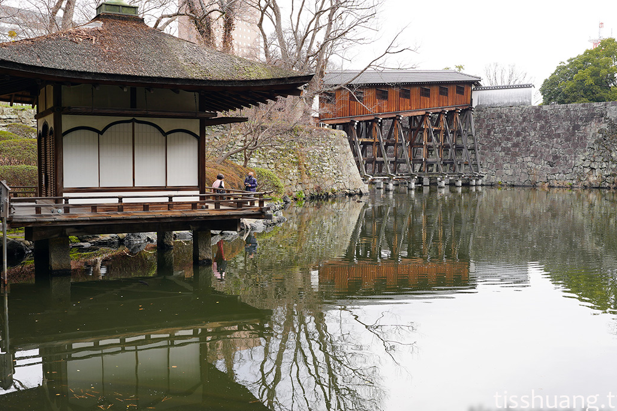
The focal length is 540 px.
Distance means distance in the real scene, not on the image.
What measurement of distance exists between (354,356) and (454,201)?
19615 mm

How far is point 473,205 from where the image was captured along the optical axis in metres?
22.2

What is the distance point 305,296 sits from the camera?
26.3 ft

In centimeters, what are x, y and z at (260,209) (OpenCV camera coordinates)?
(-84, 7, 959)

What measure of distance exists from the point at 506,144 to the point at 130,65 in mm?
32647

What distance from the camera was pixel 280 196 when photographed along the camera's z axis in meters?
21.7

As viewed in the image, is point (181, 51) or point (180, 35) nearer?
point (181, 51)

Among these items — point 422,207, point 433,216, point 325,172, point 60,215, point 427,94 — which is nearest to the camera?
point 60,215

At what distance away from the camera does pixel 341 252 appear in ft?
38.2

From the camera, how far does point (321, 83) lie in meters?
24.9

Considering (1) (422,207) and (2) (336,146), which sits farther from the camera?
(2) (336,146)

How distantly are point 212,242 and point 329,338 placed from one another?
24.7 ft

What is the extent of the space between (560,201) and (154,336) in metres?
21.9

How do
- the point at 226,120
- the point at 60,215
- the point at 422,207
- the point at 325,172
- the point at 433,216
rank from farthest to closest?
1. the point at 325,172
2. the point at 422,207
3. the point at 433,216
4. the point at 226,120
5. the point at 60,215

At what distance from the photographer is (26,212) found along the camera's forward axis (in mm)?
9408

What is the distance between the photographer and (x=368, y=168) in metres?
40.5

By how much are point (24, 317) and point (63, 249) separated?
2.08 m

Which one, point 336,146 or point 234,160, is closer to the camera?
point 234,160

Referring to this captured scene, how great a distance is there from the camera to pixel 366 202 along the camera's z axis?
23920 mm

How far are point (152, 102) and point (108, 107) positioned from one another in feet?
2.42

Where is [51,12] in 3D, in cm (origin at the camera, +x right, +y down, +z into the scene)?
(-816, -612, 1752)

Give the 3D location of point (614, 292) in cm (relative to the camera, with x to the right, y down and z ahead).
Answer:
(456, 129, 798)

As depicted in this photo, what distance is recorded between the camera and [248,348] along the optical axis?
19.3 ft
